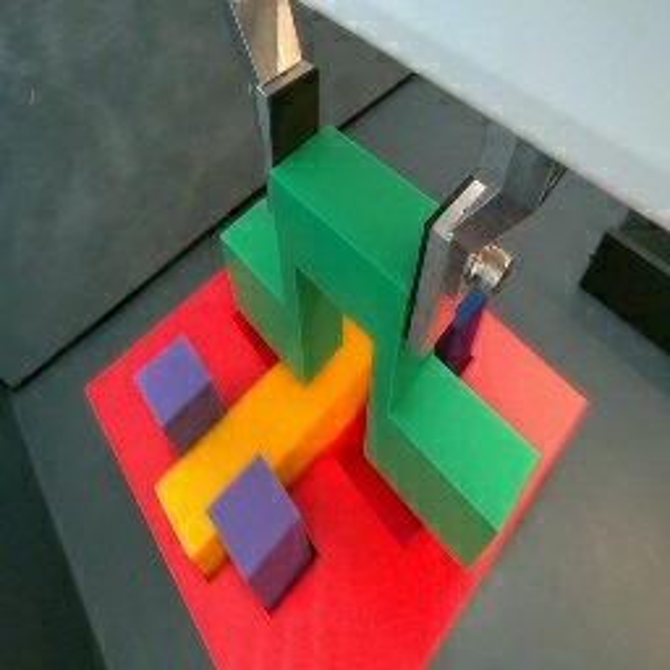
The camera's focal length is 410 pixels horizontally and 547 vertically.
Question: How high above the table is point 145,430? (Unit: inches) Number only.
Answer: 2.1

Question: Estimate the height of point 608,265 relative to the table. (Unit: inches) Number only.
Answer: 1.1

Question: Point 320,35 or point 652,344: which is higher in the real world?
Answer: point 320,35

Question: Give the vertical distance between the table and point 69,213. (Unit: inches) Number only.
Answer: 2.2

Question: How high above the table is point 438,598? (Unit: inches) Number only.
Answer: 2.1

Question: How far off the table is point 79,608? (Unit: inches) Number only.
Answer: 0.0

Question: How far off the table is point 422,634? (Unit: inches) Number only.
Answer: 2.1

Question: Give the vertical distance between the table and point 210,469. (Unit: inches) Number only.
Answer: 3.2

